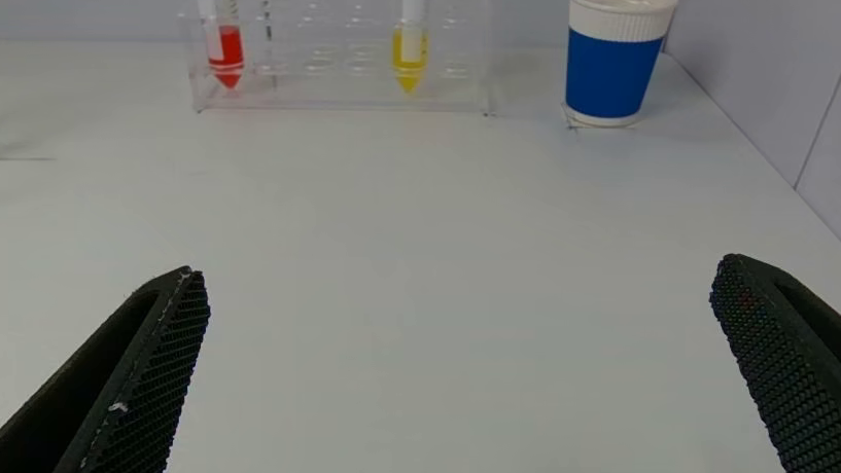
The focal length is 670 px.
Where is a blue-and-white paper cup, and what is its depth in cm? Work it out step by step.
Pixel: (621, 11)
Opposite edges: (568, 52), (657, 56)
Span in the image = sqrt((657 - 568)**2 + (56 - 52)**2) = 89 px
True span ~ 6.3 cm
Depth = focal length * true span / span in the image = 670 * 6.3 / 89 = 47.4 cm
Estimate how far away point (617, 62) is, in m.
0.479
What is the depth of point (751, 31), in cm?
50.5
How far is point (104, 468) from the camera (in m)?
0.083
